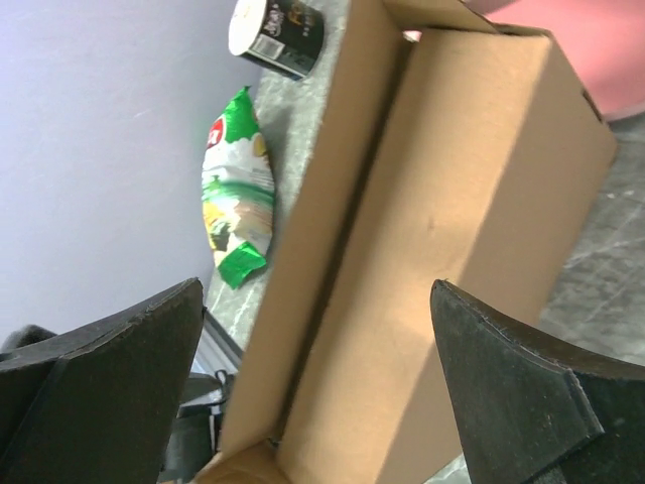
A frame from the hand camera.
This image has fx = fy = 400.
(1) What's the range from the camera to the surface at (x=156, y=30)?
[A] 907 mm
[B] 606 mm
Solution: B
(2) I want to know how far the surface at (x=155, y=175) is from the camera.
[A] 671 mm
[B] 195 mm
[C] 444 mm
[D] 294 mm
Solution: A
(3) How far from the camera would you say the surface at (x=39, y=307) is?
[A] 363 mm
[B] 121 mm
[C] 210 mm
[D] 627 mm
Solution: D
